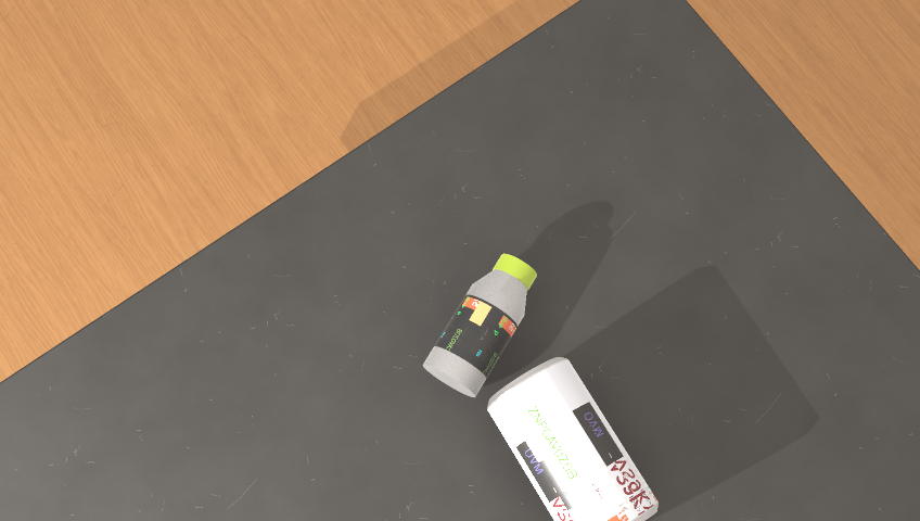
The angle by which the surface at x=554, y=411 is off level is 2 degrees.
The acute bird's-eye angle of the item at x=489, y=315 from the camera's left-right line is 59 degrees.
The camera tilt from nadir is 16 degrees.
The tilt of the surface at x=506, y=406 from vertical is 44 degrees.
